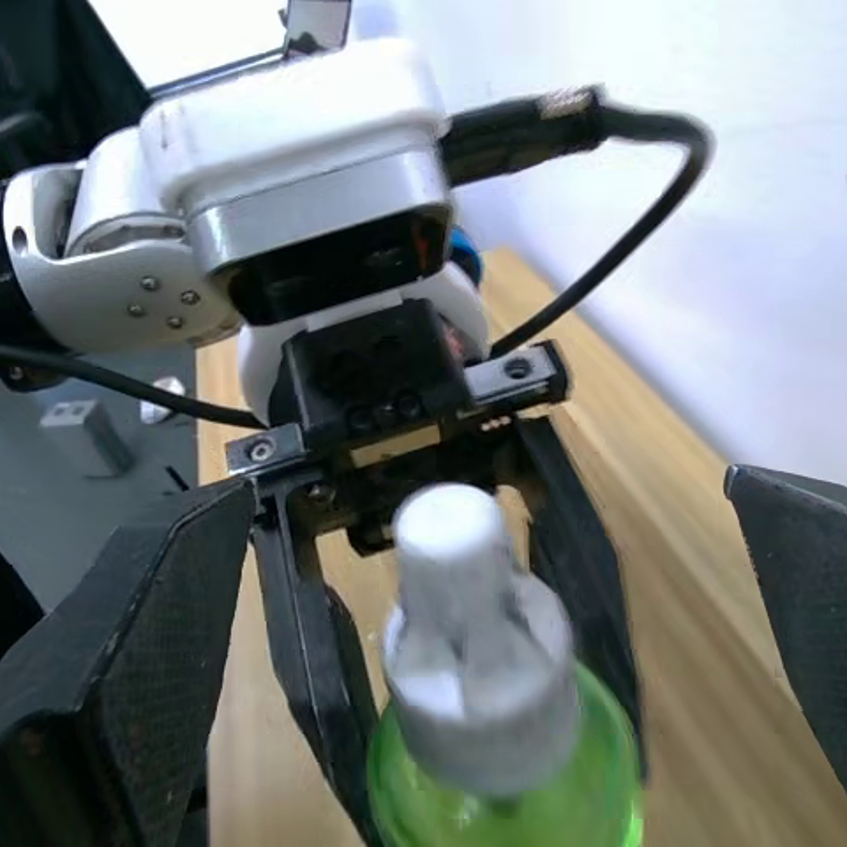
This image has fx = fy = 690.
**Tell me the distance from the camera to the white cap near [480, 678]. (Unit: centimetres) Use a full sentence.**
The white cap near [480, 678] has a depth from the camera of 9.1 centimetres.

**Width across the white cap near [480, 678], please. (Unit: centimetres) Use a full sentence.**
The width of the white cap near [480, 678] is 2.6 centimetres.

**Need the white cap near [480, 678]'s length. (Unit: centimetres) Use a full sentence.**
The longest side of the white cap near [480, 678] is approximately 4.3 centimetres.

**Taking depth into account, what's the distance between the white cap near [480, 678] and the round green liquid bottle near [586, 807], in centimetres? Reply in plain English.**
Straight-line distance, the white cap near [480, 678] to the round green liquid bottle near [586, 807]: 3.1 centimetres.

